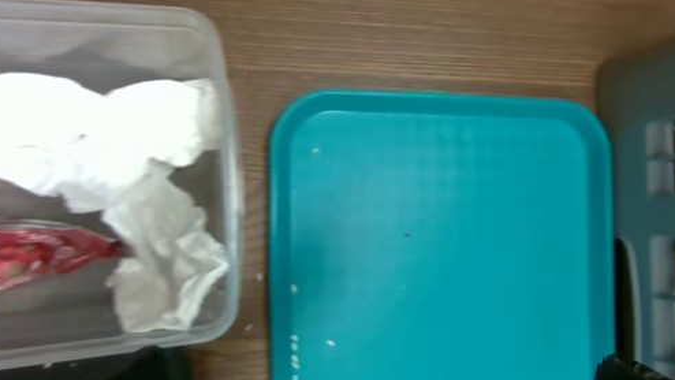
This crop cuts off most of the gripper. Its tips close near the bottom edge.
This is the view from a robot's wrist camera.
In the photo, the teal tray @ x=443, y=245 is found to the right of the gripper.
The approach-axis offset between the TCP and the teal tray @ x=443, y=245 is 26.3 centimetres.
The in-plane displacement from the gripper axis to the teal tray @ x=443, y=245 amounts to 5.0 centimetres right and 12.1 centimetres down.
